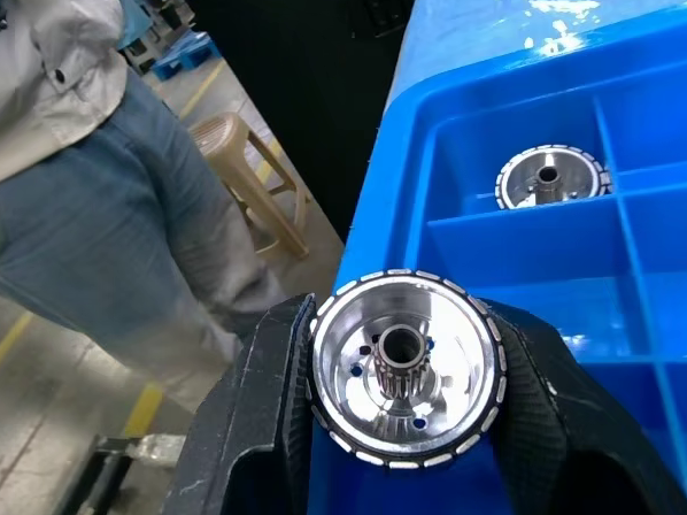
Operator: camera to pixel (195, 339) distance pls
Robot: 64.9 centimeters
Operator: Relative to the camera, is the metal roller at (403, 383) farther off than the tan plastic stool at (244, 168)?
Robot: no
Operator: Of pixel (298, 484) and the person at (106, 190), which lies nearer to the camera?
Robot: pixel (298, 484)
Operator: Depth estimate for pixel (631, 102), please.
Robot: 14.5 centimeters
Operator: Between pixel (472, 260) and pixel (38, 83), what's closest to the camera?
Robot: pixel (472, 260)
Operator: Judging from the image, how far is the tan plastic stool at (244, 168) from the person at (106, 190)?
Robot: 55.7 centimeters
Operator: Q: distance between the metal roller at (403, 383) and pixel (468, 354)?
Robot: 1.3 centimeters
